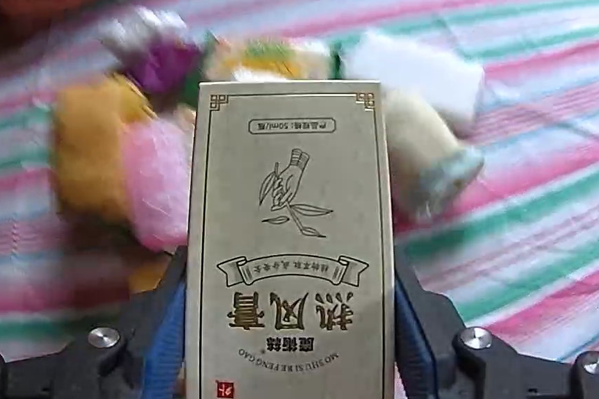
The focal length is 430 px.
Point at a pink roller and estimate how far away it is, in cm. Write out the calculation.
Location: (159, 185)
Opposite edges: (156, 119), (156, 251)
Size in the image = 251 - 119 = 132 px
Real size ≈ 7.2 cm
Distance = focal length * real size / size in the image = 430 * 7.2 / 132 = 23.5 cm
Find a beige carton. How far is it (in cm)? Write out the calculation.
Location: (291, 254)
Opposite edges: (187, 262), (393, 262)
Size in the image = 393 - 187 = 206 px
Real size ≈ 4.9 cm
Distance = focal length * real size / size in the image = 430 * 4.9 / 206 = 10.2 cm
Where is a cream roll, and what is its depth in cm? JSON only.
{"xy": [427, 143], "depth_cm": 22.4}
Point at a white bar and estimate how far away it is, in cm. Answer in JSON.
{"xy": [409, 74], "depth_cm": 29.7}
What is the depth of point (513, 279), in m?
0.223
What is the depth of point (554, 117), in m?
0.288
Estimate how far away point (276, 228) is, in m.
0.099
